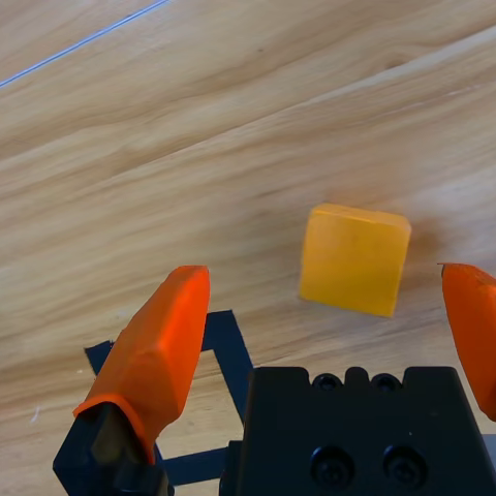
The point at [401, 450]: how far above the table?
around 0.137 meters
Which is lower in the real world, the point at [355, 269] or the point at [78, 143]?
the point at [78, 143]
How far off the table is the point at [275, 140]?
around 0.000 meters
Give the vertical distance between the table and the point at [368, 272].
around 0.039 meters
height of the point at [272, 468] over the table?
around 0.145 meters
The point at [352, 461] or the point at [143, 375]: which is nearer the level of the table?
the point at [143, 375]
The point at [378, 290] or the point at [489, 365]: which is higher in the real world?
the point at [489, 365]
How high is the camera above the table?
around 0.197 meters
